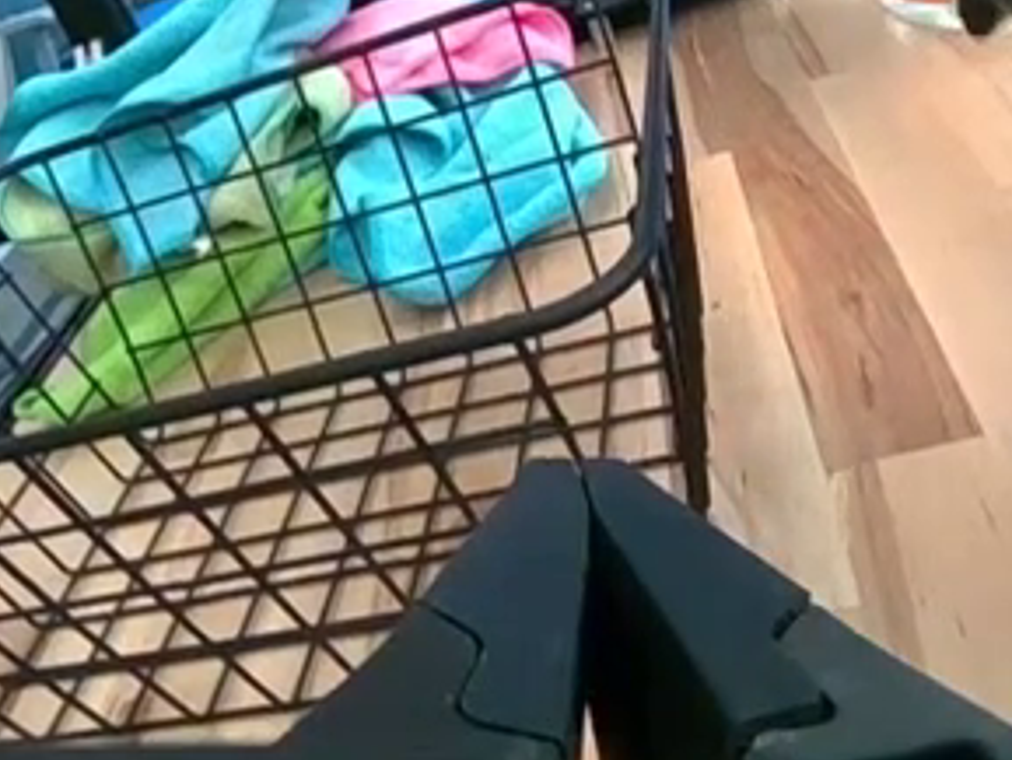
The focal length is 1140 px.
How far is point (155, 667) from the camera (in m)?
0.35
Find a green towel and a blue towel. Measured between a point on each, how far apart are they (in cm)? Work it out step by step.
Green towel: pixel (162, 313), depth: about 53.0 cm
Blue towel: pixel (138, 183), depth: about 51.0 cm
Offset in the image plane: about 5.9 cm
Depth offset = 53.0 - 51.0 = 2.0 cm
Total distance = sqrt(offset in the image plane^2 + depth offset^2) = sqrt(5.9^2 + 2.0^2) = 6.2 cm
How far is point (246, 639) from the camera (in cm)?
33.8
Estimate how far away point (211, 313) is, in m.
0.54
